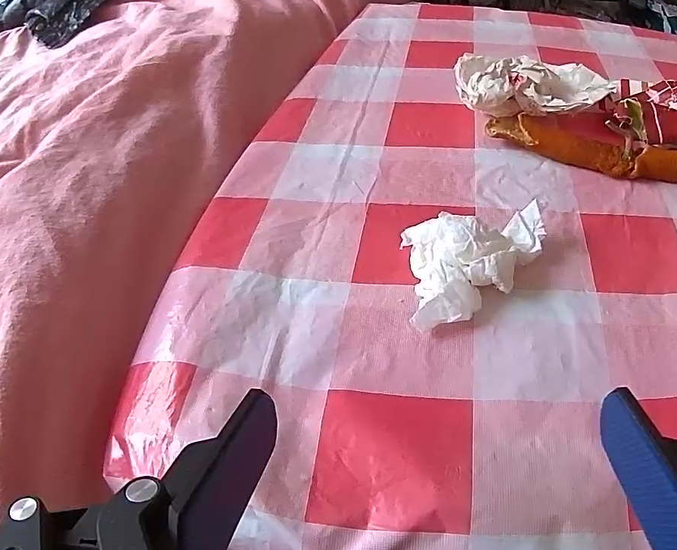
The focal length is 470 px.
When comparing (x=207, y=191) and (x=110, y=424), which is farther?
(x=207, y=191)

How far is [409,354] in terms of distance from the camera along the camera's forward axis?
0.606 feet

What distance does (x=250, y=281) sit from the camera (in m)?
0.222

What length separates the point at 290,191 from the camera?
26.3cm

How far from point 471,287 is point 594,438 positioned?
80mm

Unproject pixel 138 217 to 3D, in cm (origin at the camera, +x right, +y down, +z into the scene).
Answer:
(-11.4, -3.1, 24.6)

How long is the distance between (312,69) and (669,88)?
27.6 cm

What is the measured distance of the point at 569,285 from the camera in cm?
19.2

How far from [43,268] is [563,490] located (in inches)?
9.90

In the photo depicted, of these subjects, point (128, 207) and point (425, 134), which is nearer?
point (128, 207)

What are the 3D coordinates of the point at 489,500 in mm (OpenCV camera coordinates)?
(48, 77, 139)

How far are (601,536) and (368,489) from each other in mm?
83

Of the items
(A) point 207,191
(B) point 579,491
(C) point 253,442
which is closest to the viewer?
(C) point 253,442

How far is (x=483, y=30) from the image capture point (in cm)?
38.0

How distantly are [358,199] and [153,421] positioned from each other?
15.3 cm

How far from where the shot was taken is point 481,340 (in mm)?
183

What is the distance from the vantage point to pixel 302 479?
15.6 cm

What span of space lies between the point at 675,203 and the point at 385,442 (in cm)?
20.7

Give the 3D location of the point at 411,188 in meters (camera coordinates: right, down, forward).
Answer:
(0.039, -0.047, 0.250)

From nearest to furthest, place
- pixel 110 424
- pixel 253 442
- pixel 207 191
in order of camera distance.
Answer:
pixel 253 442, pixel 110 424, pixel 207 191

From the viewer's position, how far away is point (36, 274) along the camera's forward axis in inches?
7.99

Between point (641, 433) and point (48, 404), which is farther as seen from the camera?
point (48, 404)

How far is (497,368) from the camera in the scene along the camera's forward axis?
0.568 feet
